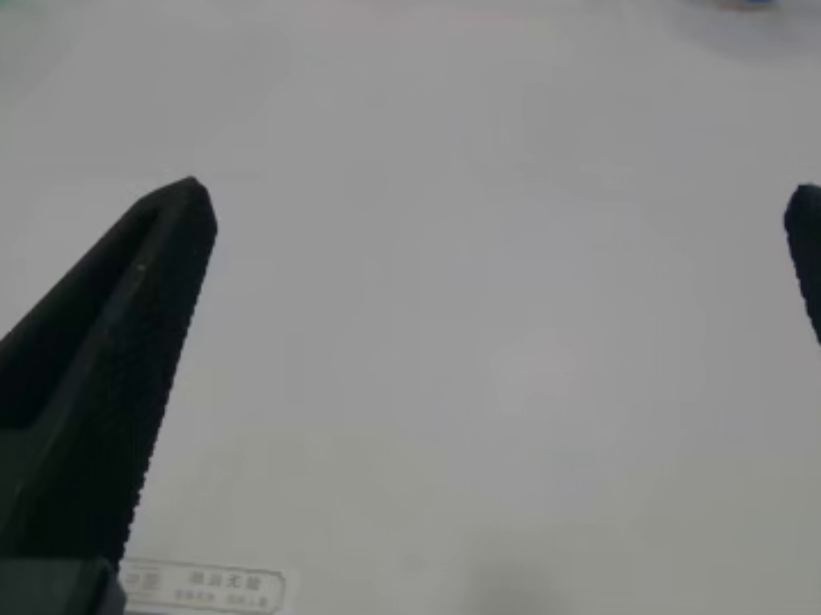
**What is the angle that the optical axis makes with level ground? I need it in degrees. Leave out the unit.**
50

